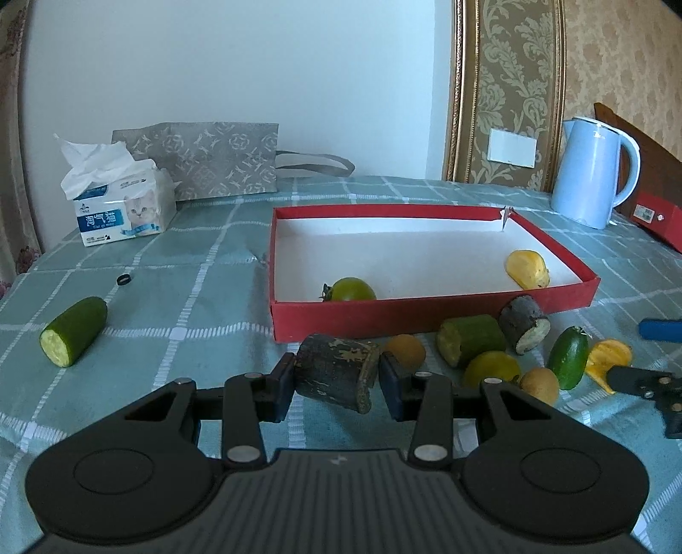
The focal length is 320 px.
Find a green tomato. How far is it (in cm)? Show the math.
Position in the image: (352, 290)
Edge pixels: (323, 289), (371, 288)
Apparent size = sqrt((371 - 323)^2 + (289 - 288)^2) = 48 px
Real size ≈ 3.4 cm
Distance from the camera = focal length * real size / apparent size = 320 * 3.4 / 48 = 22.7 cm
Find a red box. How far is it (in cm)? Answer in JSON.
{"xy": [426, 315], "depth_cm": 21.9}
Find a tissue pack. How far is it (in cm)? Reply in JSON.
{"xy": [122, 205], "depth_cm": 33.2}
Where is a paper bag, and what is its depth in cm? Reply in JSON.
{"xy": [205, 160], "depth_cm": 46.0}
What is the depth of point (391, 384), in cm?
11.0
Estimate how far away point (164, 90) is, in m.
0.622
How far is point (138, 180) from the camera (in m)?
0.338
